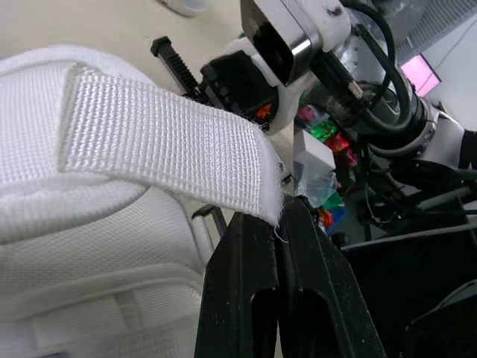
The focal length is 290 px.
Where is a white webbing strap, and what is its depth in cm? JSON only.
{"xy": [128, 130], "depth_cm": 6.5}
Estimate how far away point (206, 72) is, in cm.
16.3
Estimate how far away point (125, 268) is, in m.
0.118
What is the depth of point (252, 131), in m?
0.079
